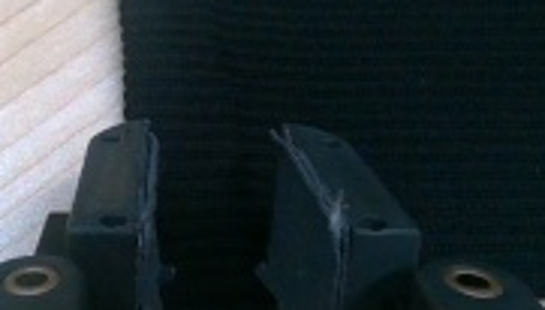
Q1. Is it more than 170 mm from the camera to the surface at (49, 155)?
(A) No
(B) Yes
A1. A

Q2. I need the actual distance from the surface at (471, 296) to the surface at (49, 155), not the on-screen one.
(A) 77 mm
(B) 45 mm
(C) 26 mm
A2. A

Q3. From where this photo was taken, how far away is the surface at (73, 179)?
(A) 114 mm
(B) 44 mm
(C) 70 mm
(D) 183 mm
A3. A

